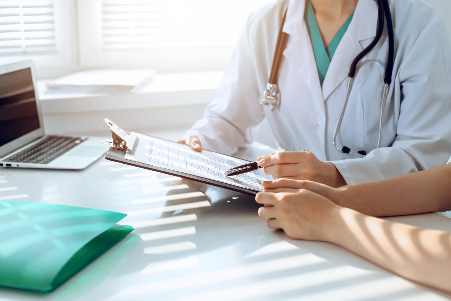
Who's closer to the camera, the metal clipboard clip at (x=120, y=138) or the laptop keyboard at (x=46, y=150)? The metal clipboard clip
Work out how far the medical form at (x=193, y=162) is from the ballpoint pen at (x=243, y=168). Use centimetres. 10.0 centimeters
